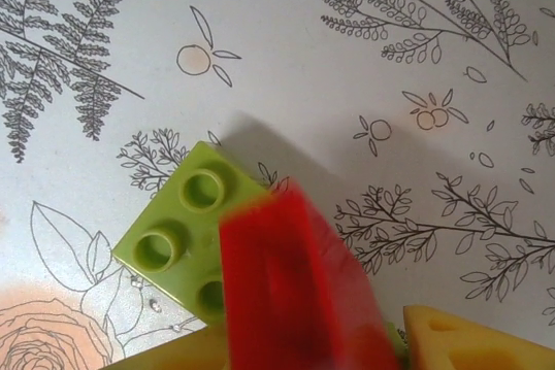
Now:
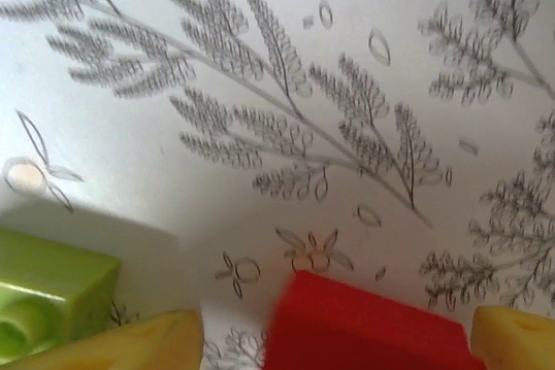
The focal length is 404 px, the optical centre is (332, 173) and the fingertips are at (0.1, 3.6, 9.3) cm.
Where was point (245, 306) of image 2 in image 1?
[379, 163]
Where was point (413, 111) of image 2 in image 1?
out of view
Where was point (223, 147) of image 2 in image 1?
[355, 23]
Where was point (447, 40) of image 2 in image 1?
out of view
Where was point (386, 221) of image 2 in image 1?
[490, 78]
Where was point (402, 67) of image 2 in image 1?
out of view
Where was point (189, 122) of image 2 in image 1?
[327, 3]
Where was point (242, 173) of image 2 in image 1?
[372, 44]
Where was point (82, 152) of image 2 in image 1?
[240, 34]
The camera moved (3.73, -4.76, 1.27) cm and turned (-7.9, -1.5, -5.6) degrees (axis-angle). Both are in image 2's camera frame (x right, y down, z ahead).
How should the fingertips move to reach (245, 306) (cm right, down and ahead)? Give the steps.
Same point in image 1: (379, 163)
Lens distortion: small
With the camera's turn undone = (379, 163) rotated by (7.9, 1.5, 5.6) degrees = (394, 112)
Parallax in y = 112 − 306 = -194 px
Pixels from centre = 112 − 173 = -61 px
Depth = (focal length × move down − pixels from centre × move ahead) ÷ parallax = (404 × (-4.76) − (-61) × 1.27) ÷ (-194) = (-1923.04 − (-77.47)) ÷ (-194) = -1845.57 ÷ (-194) = 9.5 cm
Right of the camera = (x − centre x) × depth ÷ focal length = (245 − 332) × 9.5 ÷ 404 = -2.0 cm
Down from the camera = (y − centre y) × depth ÷ focal length = (306 − 173) × 9.5 ÷ 404 = 3.1 cm
From the fingertips = (right, down, depth) − fingertips = (-2.0, 3.1, 9.5) − (0.1, 3.6, 9.3) = (-2.1, -0.5, 0.2) cm
Is that point where the fingertips would close? maybe
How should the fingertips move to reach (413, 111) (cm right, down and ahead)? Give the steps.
Same point in image 1: out of view, so can't triangulate
Estimated depth ≈ 8.8 cm
Right of the camera = (x − centre x) × depth ÷ focal length = (413 − 332) × 8.8 ÷ 404 = 1.8 cm
Down from the camera = (y − centre y) × depth ÷ focal length = (111 − 173) × 8.8 ÷ 404 = -1.4 cm
From the fingertips = (right, down, depth) − fingertips = (1.8, -1.4, 8.8) − (0.1, 3.6, 9.3) = (1.7, -5.0, -0.5) cm
Is that point where the fingertips would close? no
